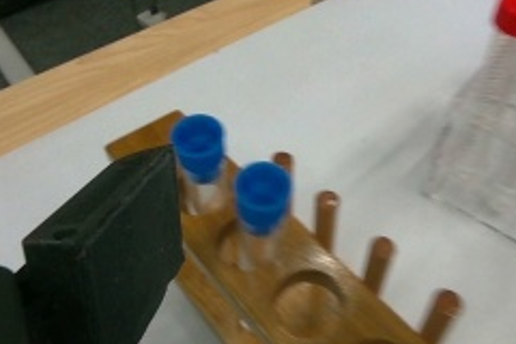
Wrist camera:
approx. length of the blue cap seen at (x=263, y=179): 2.0 cm
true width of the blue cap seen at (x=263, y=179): 1.4 cm
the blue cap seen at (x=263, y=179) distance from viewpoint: 13.3 cm
